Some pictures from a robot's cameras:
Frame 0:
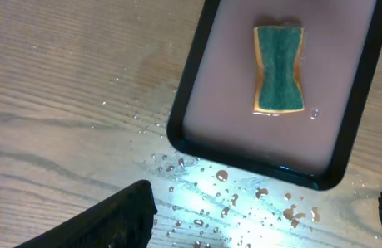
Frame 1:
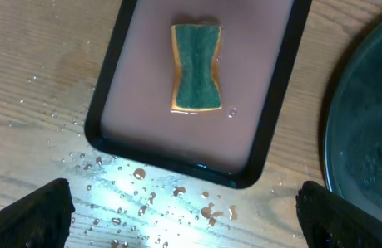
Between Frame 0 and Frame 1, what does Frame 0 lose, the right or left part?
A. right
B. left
A
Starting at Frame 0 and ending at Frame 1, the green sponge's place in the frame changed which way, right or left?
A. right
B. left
B
